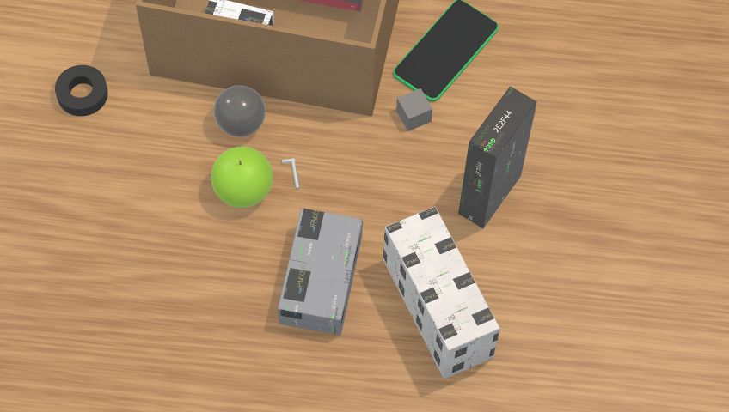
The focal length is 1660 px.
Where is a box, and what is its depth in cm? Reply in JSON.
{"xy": [496, 156], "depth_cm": 192.6}
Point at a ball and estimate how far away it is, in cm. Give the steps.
Location: (239, 111)
Edges: (214, 111), (265, 111)
Apparent span = 265 - 214 = 51 px
Actual span ≈ 6.4 cm
Distance from the camera = focal length * actual span / apparent span = 1660 * 6.4 / 51 = 208.3 cm
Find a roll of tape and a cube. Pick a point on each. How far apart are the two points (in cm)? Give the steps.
Roll of tape: at (76, 79), depth ≈ 217.3 cm
Cube: at (413, 109), depth ≈ 213.8 cm
Difference in the image plane ≈ 44.3 cm
Depth difference = 217.3 - 213.8 = 3.5 cm
Straight-line distance = sqrt(difference in the image plane^2 + depth difference^2) = sqrt(44.3^2 + 3.5^2) = 44.4 cm
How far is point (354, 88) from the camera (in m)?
2.116
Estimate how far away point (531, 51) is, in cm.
221.9
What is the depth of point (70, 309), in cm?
204.7
